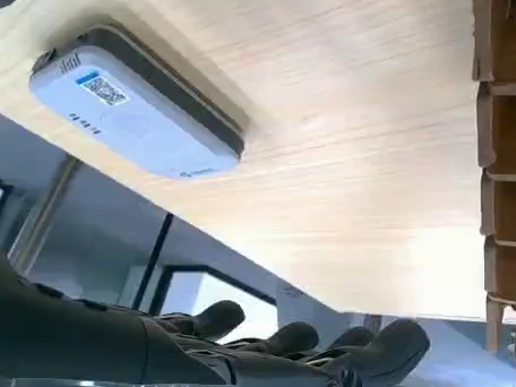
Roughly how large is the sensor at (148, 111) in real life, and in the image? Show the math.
Real size ~ 12.3 cm
Edge pixels: (55, 49), (232, 167)
Size in the image = sqrt((232 - 55)**2 + (167 - 49)**2) = 213 px
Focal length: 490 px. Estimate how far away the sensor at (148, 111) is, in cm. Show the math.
Distance from the camera = focal length * real size / size in the image = 490 * 12.3 / 213 = 28.3 cm
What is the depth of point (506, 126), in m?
0.14
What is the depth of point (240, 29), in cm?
25.0
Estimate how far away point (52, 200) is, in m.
1.33
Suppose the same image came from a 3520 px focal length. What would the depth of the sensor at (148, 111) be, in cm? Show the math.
Distance from the camera = focal length * real size / size in the image = 3520 * 12.3 / 213 = 203.3 cm
